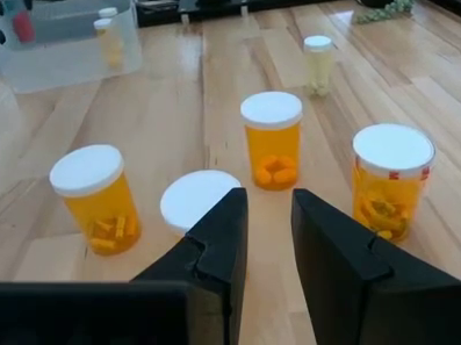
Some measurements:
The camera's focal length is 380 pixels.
How far apart are the jaw tips and the round white cap located at <269, 108>?
Options: 0.089 m | 0.168 m
-> 0.168 m
